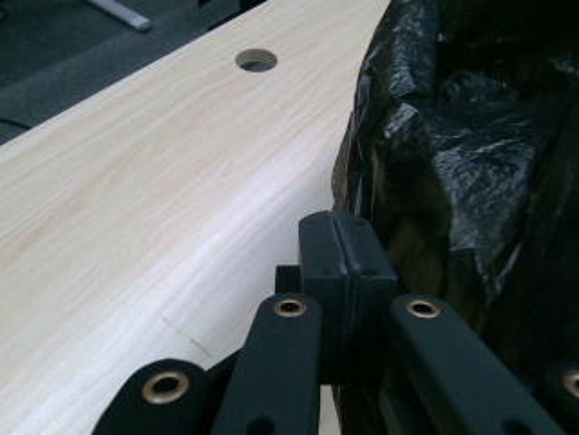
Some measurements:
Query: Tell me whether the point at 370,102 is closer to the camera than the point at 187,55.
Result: yes
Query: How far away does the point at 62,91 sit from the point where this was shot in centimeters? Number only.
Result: 148.4
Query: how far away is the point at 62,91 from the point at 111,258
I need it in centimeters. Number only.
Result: 147.1
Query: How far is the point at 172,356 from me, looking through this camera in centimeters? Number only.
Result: 26.0
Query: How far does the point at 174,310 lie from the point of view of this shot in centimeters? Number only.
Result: 27.9
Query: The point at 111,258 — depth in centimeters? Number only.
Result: 30.2
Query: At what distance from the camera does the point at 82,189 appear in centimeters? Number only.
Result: 34.1
